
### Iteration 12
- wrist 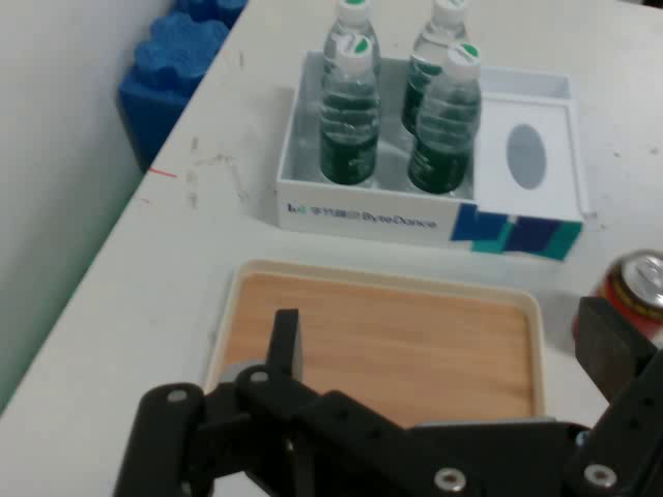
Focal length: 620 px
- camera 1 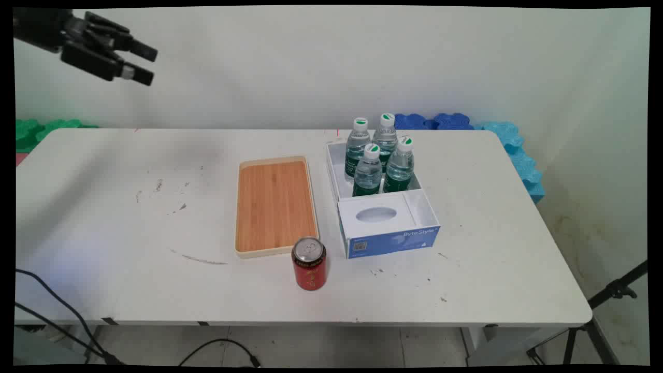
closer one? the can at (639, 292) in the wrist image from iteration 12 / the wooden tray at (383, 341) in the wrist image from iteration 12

the can


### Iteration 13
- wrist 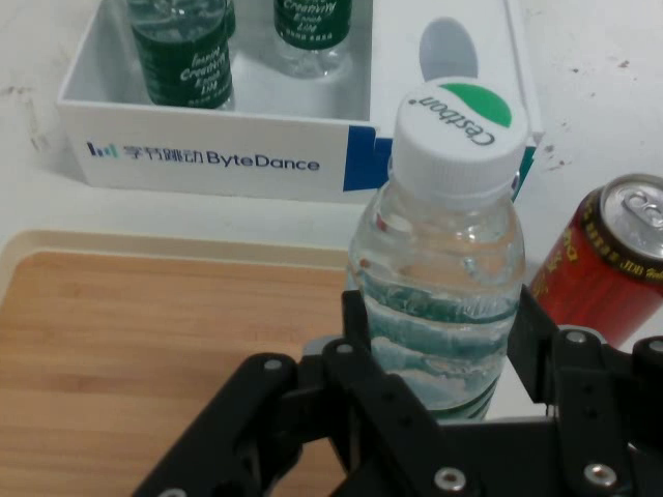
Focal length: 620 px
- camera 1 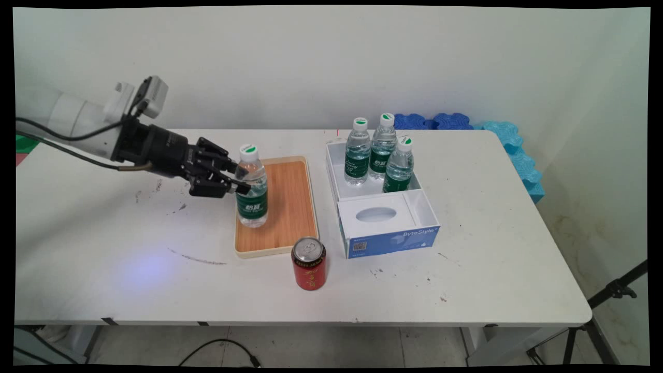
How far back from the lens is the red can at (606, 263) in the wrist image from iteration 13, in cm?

31.4 cm

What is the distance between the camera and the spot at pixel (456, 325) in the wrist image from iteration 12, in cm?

60.5 cm

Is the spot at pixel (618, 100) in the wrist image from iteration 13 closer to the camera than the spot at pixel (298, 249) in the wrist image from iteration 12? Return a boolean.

true

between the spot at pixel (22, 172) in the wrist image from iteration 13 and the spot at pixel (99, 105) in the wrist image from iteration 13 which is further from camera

the spot at pixel (22, 172) in the wrist image from iteration 13

